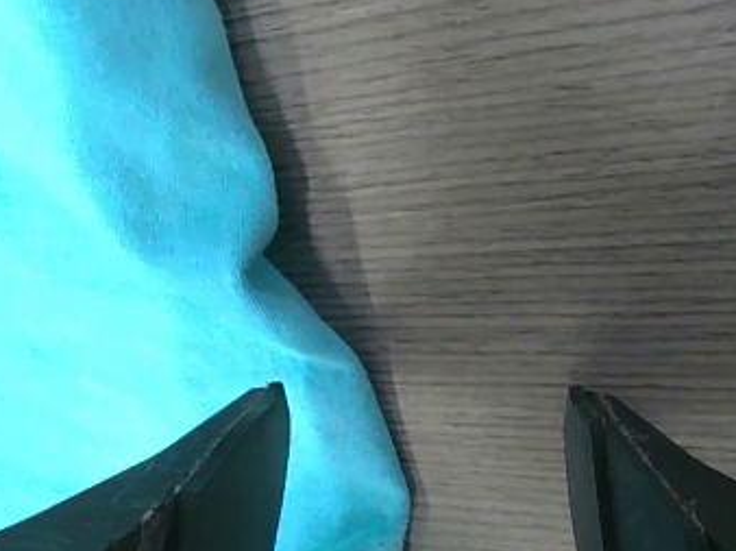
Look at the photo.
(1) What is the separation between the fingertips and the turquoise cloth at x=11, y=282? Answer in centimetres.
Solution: Looks like 9.0 centimetres.
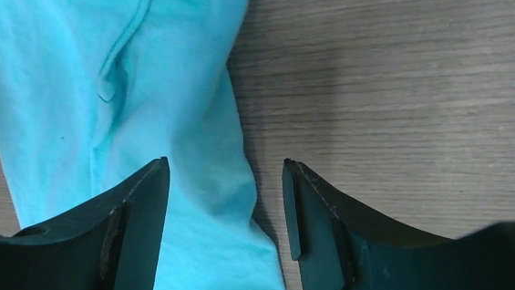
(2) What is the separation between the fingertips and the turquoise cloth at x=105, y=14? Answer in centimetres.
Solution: Looks like 8.9 centimetres.
